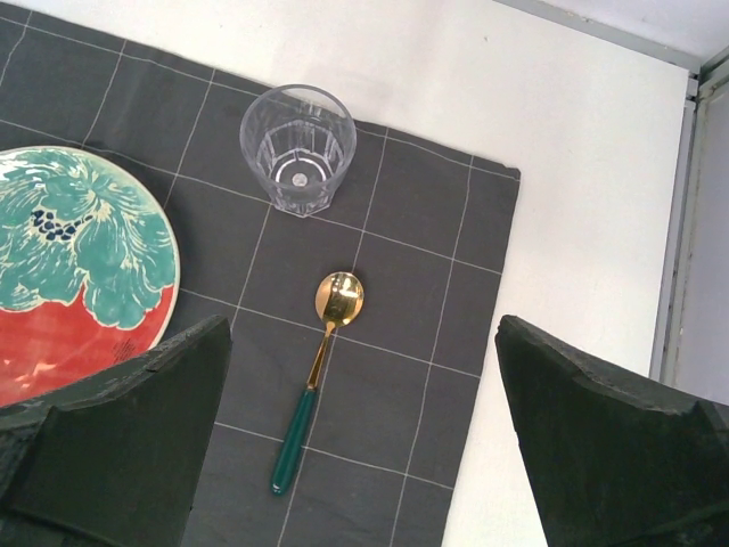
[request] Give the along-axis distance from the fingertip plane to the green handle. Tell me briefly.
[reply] Estimated 2.3 cm.
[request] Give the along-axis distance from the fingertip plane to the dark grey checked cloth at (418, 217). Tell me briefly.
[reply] Estimated 22.0 cm.
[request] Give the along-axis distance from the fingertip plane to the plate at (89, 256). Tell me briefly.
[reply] Estimated 15.9 cm.
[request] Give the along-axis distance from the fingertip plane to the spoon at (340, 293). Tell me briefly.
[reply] Estimated 14.0 cm.
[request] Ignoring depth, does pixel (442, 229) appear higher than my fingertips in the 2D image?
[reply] Yes.
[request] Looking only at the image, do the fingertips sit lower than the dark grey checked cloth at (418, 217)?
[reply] Yes.
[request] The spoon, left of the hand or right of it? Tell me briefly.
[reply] Looks like left.
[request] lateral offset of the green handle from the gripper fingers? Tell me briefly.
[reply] About 6.2 cm left, I think.
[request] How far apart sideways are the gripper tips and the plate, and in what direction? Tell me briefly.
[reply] About 22.7 cm left.
